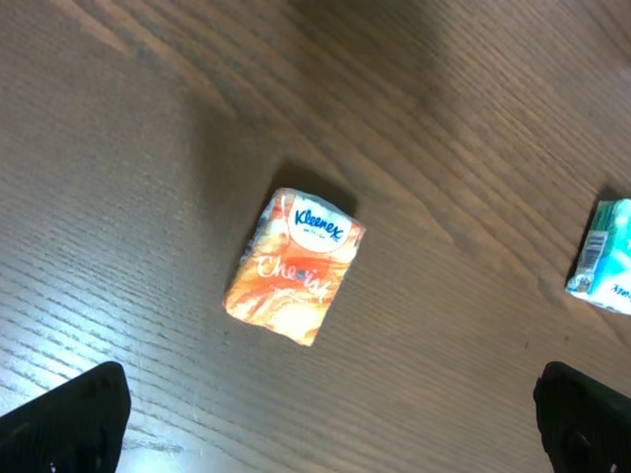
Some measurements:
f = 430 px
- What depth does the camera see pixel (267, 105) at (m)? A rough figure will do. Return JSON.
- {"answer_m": 0.25}
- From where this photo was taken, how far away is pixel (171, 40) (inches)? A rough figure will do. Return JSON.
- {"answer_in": 9}
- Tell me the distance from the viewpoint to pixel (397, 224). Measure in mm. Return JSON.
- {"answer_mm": 275}
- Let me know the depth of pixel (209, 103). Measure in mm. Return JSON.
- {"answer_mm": 237}
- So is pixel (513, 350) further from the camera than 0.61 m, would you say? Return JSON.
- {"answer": false}
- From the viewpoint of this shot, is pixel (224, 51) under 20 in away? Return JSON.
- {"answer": true}
